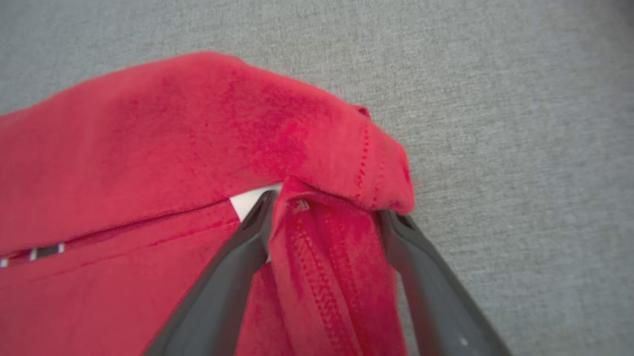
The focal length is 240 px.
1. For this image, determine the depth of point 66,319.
Estimated at 0.100 metres.
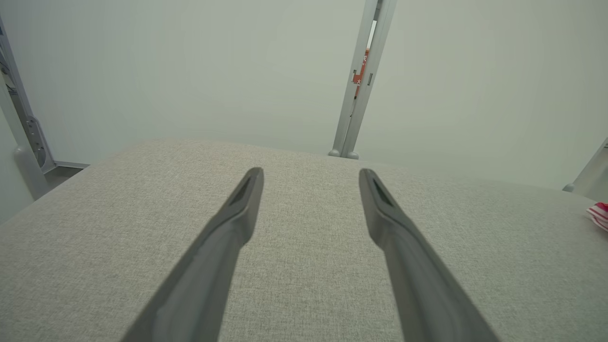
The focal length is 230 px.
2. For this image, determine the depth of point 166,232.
Estimated at 0.239 metres.
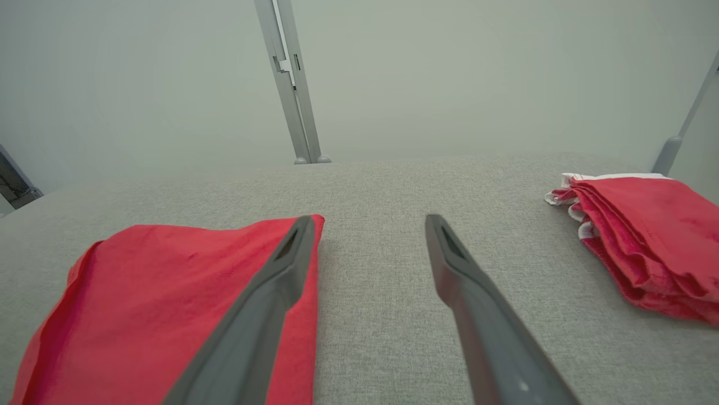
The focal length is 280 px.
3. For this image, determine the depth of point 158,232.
Estimated at 0.242 metres.
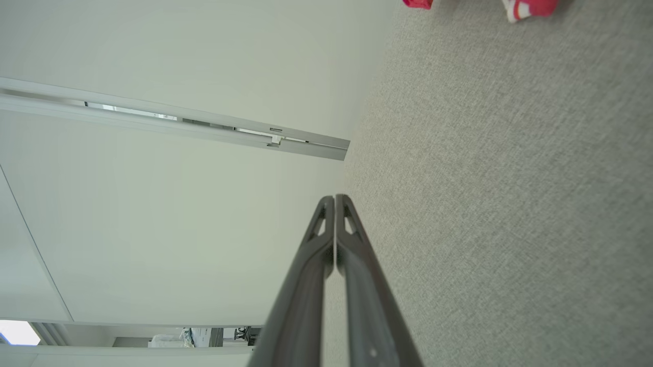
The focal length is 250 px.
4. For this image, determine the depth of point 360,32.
Estimated at 0.632 metres.
